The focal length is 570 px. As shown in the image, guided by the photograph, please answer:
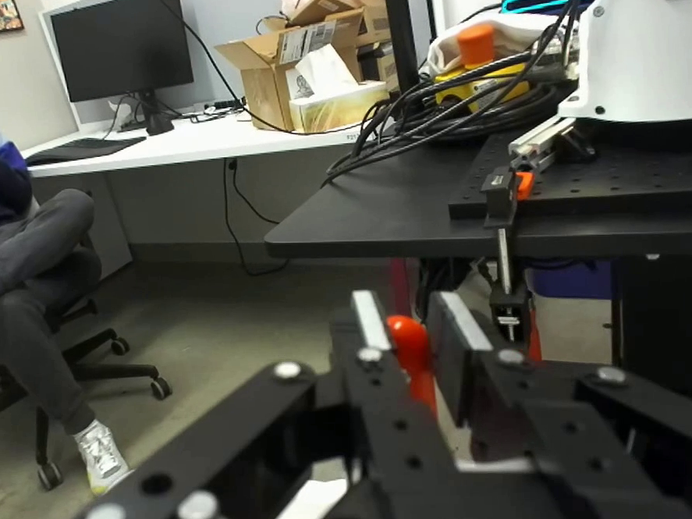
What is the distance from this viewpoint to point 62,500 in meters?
1.369

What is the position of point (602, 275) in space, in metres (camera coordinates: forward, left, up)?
(1.792, -0.765, -0.048)

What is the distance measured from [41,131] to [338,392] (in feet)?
8.429

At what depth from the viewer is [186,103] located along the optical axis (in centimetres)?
229.9

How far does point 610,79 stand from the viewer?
0.482m

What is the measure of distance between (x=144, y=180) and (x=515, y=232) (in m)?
2.473

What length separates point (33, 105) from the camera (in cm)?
226.8

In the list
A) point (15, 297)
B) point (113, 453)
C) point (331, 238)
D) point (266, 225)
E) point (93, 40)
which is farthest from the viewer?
point (266, 225)

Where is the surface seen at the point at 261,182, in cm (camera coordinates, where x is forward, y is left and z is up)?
(238.2, 35.6, 32.4)

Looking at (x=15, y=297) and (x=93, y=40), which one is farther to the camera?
(x=93, y=40)

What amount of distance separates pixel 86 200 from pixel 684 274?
132.0 centimetres

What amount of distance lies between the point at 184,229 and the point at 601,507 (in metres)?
2.710

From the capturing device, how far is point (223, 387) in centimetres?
174.0

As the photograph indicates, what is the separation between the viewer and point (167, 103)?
2321mm

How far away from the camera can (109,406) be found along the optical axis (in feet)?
5.707

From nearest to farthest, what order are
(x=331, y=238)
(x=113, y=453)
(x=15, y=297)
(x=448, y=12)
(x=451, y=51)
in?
(x=331, y=238)
(x=451, y=51)
(x=15, y=297)
(x=113, y=453)
(x=448, y=12)

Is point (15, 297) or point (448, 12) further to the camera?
point (448, 12)

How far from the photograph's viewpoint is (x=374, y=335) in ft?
0.464

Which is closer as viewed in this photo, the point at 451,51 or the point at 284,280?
the point at 451,51

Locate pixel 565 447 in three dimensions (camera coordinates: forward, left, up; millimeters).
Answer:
(96, -35, -31)

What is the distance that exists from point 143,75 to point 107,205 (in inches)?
31.98

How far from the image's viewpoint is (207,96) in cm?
226.6

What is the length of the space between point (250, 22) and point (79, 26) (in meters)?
0.682
